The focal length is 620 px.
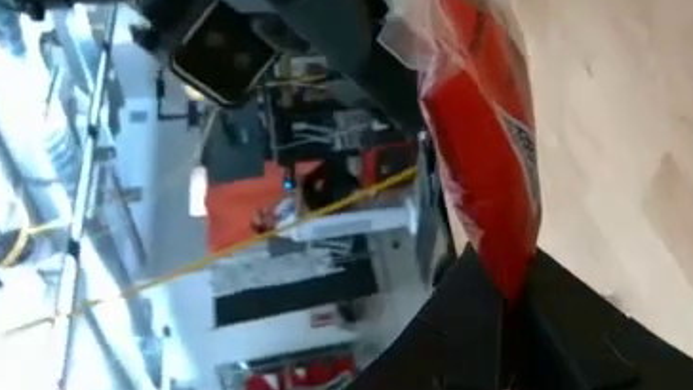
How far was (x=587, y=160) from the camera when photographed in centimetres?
41.0

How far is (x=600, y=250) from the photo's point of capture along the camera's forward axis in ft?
1.339

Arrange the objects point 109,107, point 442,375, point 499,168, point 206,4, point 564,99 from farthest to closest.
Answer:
point 109,107
point 564,99
point 206,4
point 499,168
point 442,375

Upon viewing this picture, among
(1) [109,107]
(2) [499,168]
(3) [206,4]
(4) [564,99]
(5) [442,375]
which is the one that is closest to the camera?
(5) [442,375]

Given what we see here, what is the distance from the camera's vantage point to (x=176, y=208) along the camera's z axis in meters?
4.642

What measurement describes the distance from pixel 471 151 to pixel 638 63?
29.7 cm

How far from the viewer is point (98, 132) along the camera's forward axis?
448.6 centimetres

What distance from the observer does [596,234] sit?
408mm

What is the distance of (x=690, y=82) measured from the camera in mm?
287

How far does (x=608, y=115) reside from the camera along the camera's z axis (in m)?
0.372

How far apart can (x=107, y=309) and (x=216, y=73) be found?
4690 millimetres

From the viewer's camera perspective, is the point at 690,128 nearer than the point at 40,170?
Yes

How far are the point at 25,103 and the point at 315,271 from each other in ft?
7.392

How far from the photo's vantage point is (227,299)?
15.446ft

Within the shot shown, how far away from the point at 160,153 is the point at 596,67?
445.9 cm

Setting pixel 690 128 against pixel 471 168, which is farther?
pixel 690 128

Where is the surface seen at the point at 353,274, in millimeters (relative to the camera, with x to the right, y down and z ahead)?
(66, 600, 4765)

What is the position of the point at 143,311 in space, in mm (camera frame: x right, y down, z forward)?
(-1392, 807, 4669)

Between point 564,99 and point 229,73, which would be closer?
point 229,73

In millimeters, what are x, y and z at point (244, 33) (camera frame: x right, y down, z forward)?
(-47, -77, 299)

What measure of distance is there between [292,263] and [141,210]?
110.6 centimetres

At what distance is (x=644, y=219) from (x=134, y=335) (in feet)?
15.521

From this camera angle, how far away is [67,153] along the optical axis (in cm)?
459.3
